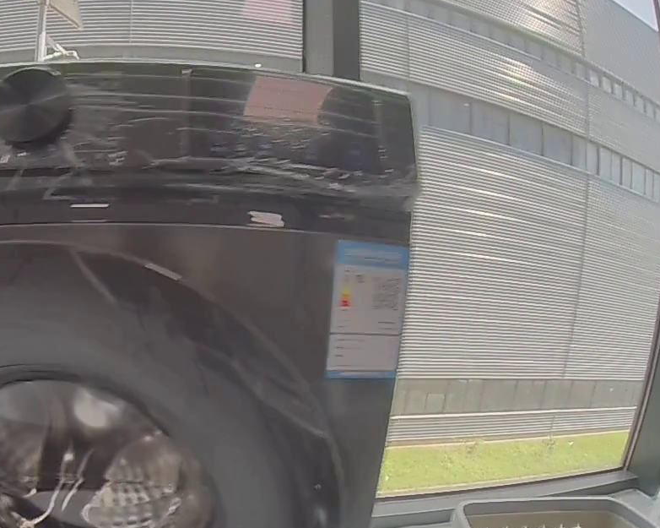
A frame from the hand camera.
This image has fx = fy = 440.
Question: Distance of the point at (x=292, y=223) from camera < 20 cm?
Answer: No

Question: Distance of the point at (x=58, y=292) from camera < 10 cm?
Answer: No

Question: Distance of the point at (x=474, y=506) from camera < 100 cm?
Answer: Yes

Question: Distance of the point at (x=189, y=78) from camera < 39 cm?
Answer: Yes

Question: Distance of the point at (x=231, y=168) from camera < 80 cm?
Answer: Yes

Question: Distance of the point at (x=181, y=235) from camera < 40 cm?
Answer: Yes

